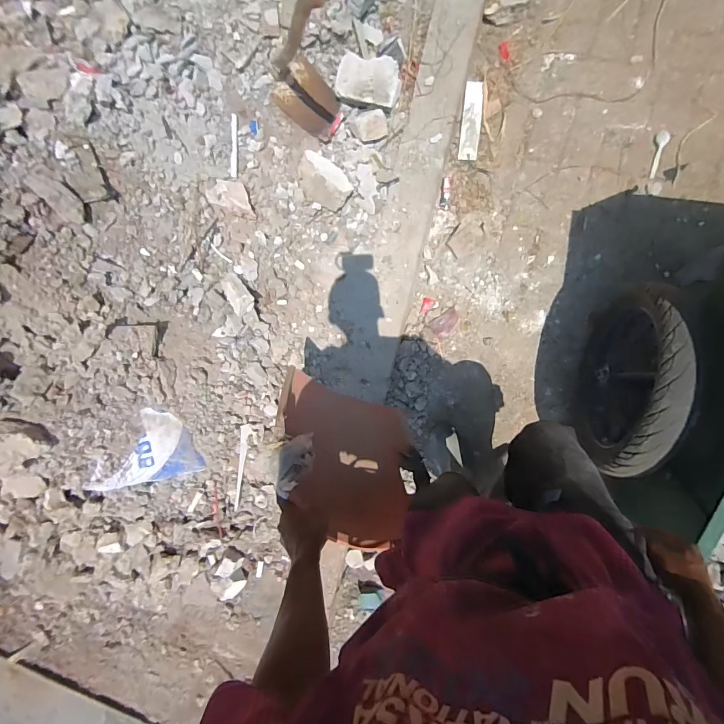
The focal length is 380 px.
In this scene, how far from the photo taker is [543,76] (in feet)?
4.02

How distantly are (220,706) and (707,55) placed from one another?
6.175 ft

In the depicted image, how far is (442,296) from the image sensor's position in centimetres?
133.8

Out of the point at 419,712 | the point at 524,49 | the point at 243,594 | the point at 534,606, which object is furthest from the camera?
the point at 243,594

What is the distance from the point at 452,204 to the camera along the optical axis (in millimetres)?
1317

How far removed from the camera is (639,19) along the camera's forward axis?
1.17 metres

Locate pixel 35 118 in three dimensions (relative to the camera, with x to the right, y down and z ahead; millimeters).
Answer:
(-969, -724, 1099)

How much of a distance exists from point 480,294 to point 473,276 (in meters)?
0.07

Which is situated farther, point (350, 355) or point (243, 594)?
point (243, 594)

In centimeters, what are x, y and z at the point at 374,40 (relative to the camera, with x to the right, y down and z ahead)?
(4.0, -106.5, 123.6)

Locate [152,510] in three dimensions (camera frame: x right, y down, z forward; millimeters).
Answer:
(-770, 541, 1399)

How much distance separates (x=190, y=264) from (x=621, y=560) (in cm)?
131.6

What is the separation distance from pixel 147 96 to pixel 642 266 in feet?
5.48

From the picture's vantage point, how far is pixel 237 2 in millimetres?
1211

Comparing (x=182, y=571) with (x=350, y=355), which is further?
(x=182, y=571)

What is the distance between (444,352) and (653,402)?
0.65m

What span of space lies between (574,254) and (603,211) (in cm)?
15.5

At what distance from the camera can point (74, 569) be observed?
59.57 inches

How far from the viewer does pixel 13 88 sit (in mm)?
1094

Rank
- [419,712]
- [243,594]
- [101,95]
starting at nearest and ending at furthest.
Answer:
[419,712] < [101,95] < [243,594]

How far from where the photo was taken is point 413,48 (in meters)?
1.21

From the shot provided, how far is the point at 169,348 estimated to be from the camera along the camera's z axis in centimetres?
119.1
